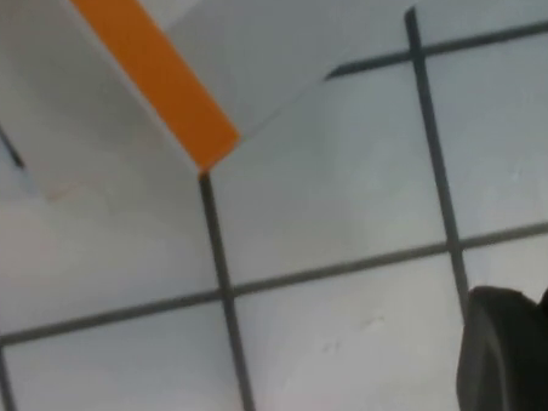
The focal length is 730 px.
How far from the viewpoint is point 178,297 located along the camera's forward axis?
0.153 metres

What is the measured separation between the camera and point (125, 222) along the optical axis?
5.97 inches

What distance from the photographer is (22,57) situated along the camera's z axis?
0.469 ft

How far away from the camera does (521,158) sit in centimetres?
15.4

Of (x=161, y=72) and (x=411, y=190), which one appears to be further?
(x=411, y=190)

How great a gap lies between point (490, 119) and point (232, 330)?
69 millimetres

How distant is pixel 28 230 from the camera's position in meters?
0.151

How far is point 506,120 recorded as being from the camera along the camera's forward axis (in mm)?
154

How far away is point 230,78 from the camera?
0.106 metres

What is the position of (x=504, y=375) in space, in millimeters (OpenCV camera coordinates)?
(27, 20, 88)

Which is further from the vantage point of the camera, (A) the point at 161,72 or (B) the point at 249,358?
(B) the point at 249,358

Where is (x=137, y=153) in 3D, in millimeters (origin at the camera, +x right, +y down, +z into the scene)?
(-28, -11, 149)

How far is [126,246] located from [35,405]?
0.038m

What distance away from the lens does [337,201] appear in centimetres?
15.3

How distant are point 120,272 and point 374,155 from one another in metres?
0.058

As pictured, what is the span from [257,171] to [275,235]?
0.046 feet

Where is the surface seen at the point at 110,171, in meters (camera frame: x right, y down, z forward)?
(-0.033, -0.007, 0.148)

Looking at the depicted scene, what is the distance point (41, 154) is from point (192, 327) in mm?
47

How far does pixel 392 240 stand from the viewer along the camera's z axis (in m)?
0.154

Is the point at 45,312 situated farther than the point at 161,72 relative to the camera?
Yes

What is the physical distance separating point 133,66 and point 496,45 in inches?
3.27
